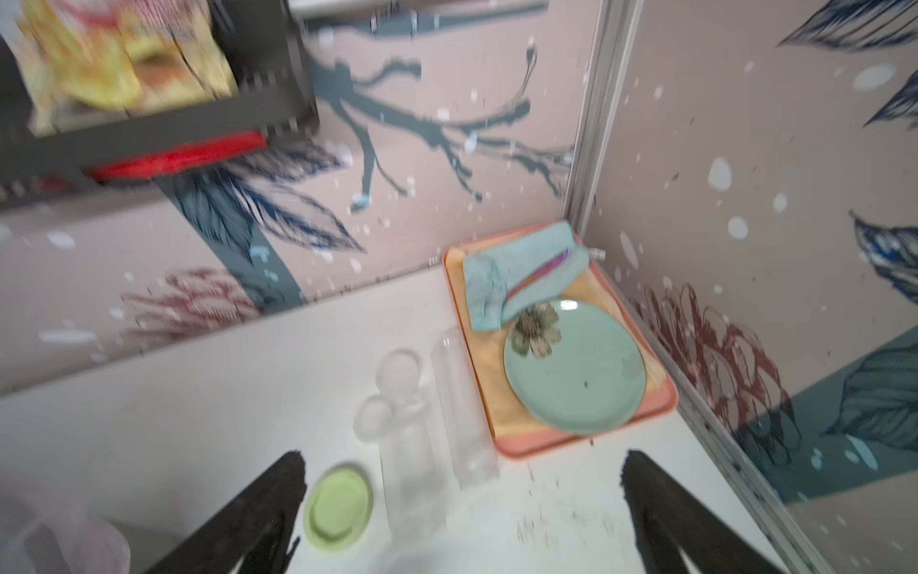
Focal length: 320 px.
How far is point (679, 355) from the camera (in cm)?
52.4
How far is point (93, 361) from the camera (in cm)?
58.9
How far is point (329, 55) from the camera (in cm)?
40.0
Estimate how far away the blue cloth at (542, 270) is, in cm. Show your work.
Actual size ≈ 23.7 cm
Edge pixels: (466, 298), (588, 254)
Size in pixels = √((588 - 466)² + (298 - 254)²) = 130 px
Depth = focal length × actual size / size in pixels = 320 × 23.7 / 130 = 58.3 cm
